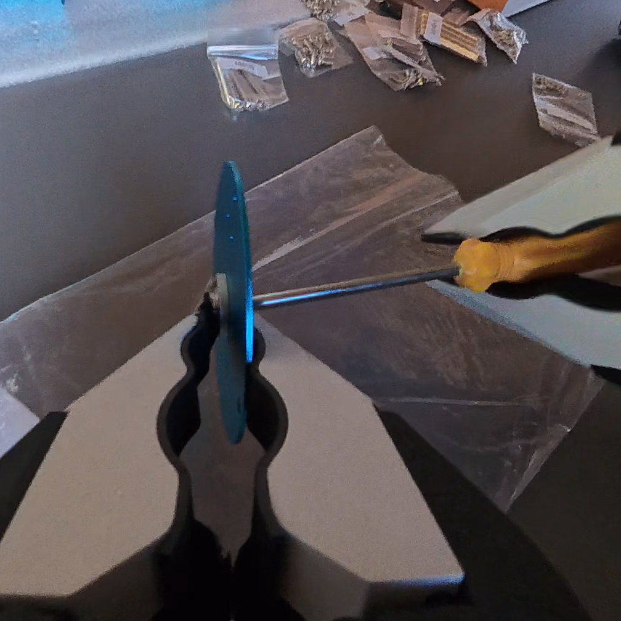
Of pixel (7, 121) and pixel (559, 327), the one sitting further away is pixel (7, 121).
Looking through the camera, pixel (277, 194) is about 25.1 cm away.
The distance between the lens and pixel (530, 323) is 17.6 cm.
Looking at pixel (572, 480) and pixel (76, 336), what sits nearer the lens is pixel (76, 336).
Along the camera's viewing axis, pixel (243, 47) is 30.2 cm out.
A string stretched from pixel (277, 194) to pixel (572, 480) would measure 17.6 cm.
